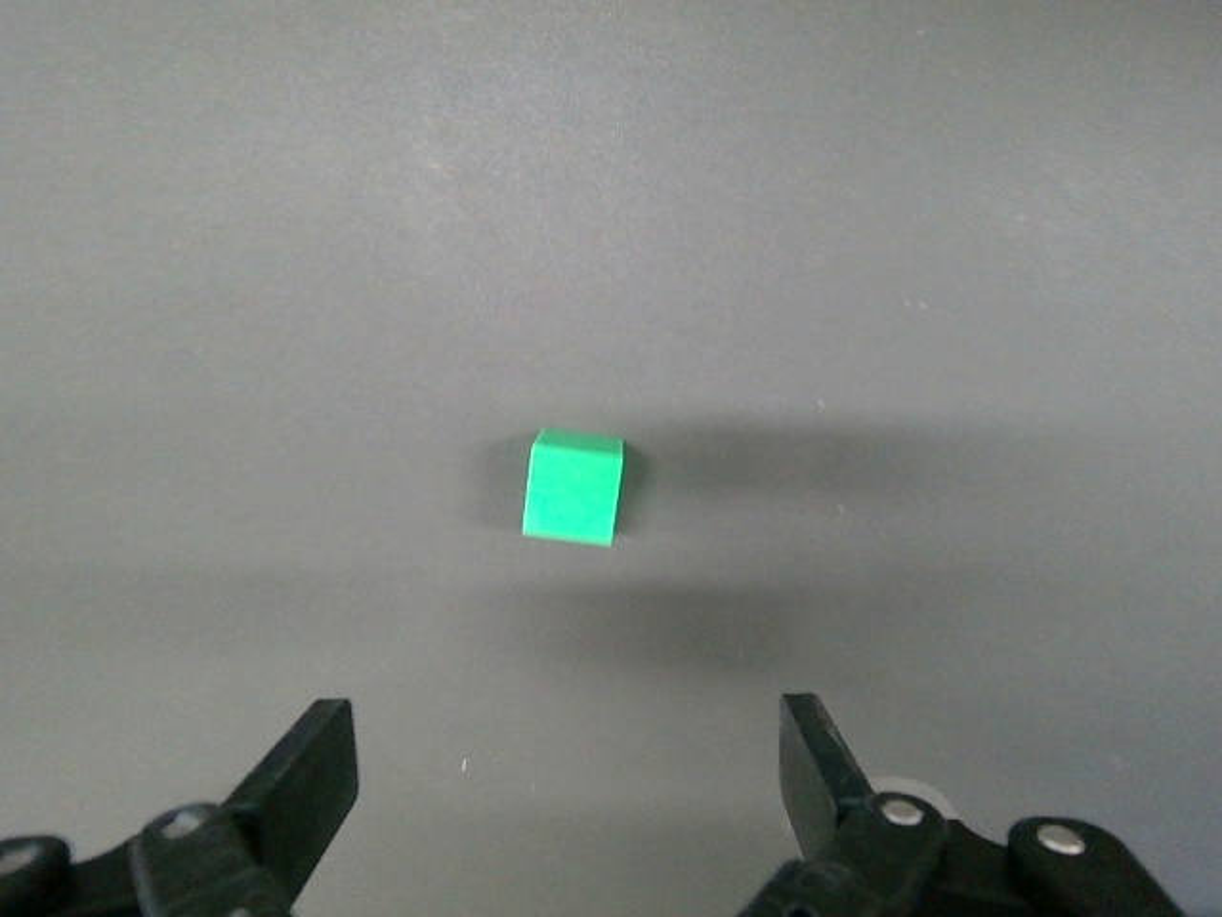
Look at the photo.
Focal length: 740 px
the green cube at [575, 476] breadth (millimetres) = 36
